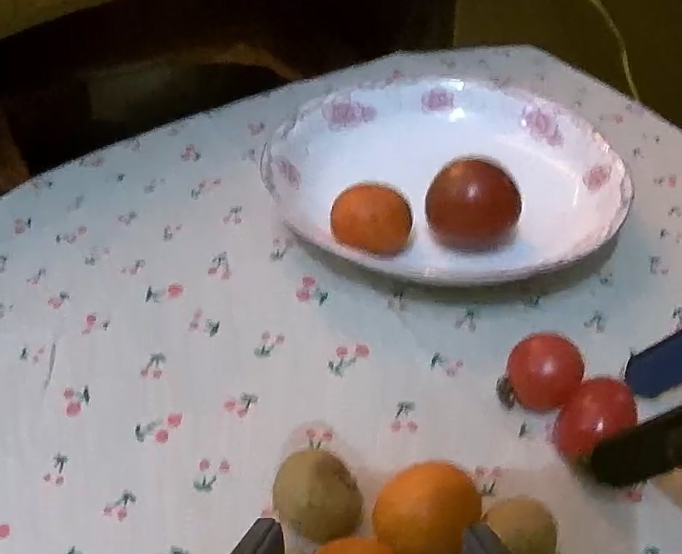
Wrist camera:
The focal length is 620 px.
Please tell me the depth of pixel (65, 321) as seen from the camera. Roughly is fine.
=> 27 centimeters or so.
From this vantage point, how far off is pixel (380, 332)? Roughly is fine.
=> Around 25 centimeters.
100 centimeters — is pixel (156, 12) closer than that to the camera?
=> yes
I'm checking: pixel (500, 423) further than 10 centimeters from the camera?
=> yes
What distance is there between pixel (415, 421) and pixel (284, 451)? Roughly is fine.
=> The distance is about 5 centimeters.
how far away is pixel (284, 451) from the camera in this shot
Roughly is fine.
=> That's 21 centimeters.
